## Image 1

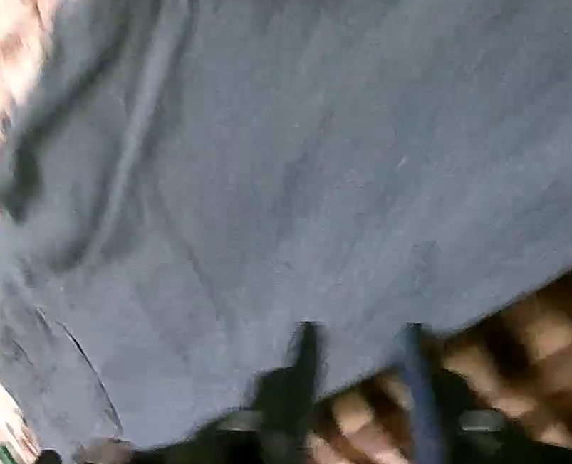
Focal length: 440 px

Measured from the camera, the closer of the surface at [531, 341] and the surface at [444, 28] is the surface at [444, 28].
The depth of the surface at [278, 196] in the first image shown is 16.4 centimetres.
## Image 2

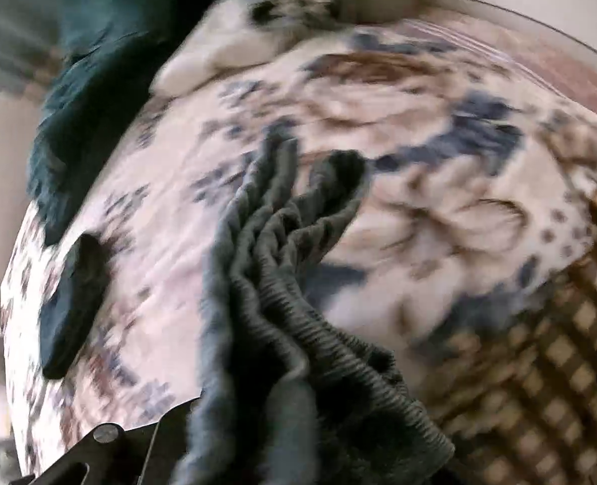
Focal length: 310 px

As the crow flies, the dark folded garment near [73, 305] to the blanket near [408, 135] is 58.4 centimetres.
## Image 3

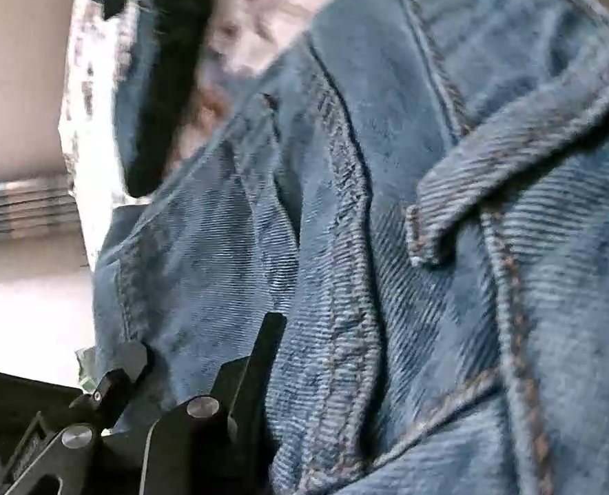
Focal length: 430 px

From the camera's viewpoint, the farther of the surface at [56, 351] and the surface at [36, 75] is the surface at [56, 351].
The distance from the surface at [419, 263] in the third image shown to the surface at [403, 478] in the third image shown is 4.2 centimetres.
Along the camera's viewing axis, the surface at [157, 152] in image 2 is 54.3 centimetres out.
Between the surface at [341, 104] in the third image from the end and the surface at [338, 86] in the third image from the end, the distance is 0.6 centimetres.
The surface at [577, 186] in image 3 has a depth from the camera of 6.3 centimetres.
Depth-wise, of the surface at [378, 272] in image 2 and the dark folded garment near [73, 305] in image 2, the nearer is the surface at [378, 272] in image 2.
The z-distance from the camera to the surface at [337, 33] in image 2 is 39.8 centimetres.
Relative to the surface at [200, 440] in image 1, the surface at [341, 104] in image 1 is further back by 5.9 centimetres.
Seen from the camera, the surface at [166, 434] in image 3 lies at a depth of 7.7 centimetres.
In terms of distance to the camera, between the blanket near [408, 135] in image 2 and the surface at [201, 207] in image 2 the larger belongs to the surface at [201, 207] in image 2.
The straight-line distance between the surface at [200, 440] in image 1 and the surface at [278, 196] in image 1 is 10.2 centimetres.
